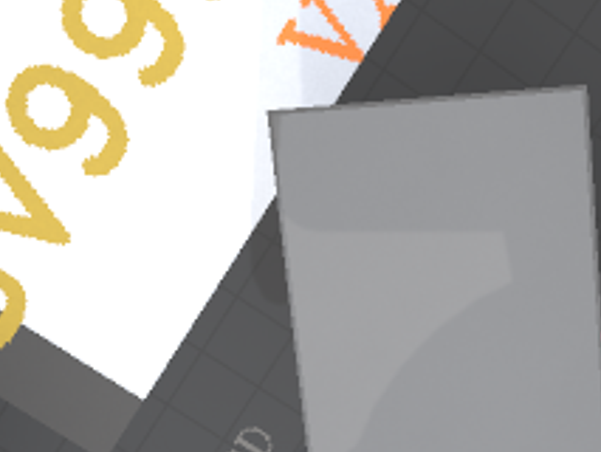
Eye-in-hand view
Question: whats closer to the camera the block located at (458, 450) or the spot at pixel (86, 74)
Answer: block located at (458, 450)

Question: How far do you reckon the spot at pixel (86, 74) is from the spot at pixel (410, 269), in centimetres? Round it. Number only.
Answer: 7

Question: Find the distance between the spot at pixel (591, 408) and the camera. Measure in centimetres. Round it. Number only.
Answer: 11

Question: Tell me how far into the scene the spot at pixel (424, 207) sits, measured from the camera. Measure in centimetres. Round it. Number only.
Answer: 11

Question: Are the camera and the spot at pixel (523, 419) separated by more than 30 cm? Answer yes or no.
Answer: No

